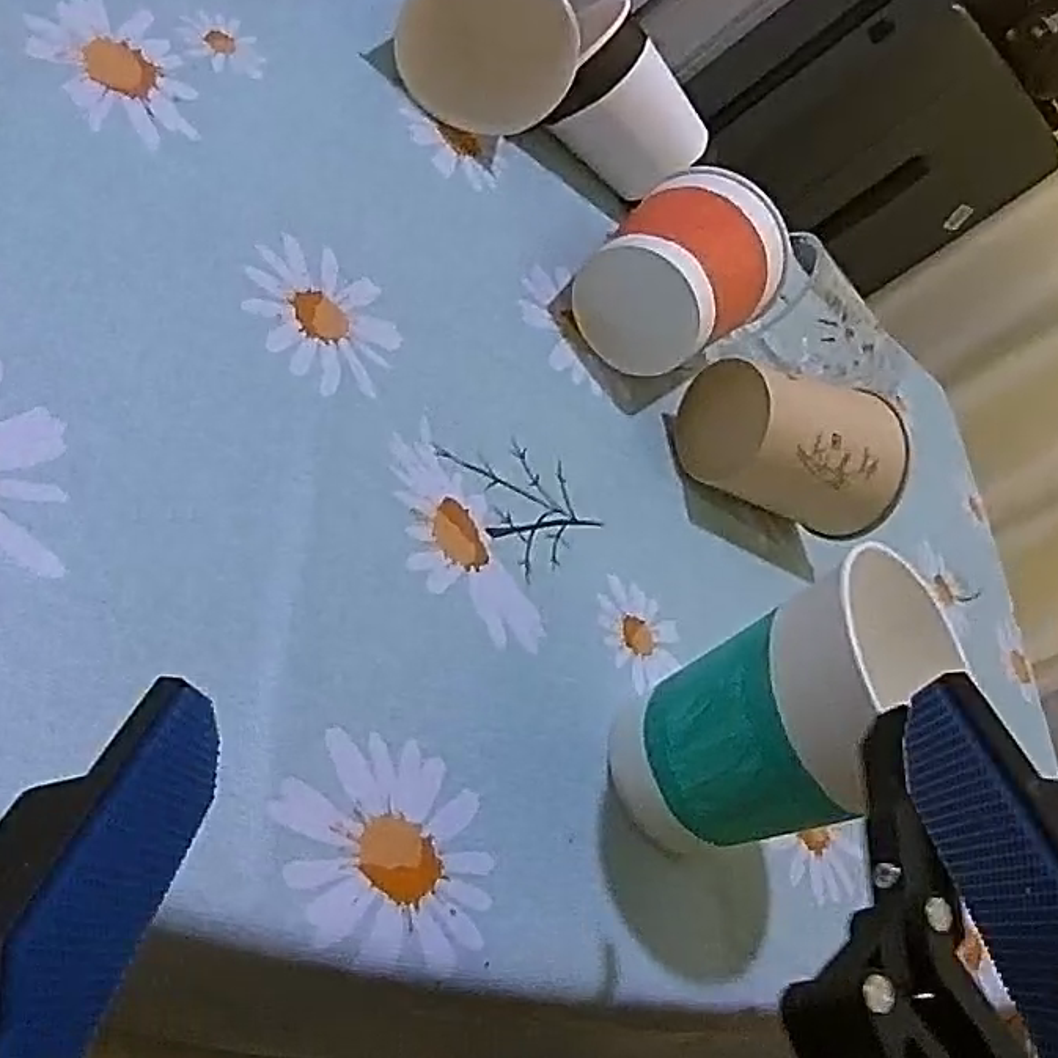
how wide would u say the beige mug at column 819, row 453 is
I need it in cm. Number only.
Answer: 5.6
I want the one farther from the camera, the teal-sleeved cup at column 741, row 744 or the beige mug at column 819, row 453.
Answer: beige mug
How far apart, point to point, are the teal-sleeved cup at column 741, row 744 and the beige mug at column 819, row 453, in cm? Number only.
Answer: 16.3
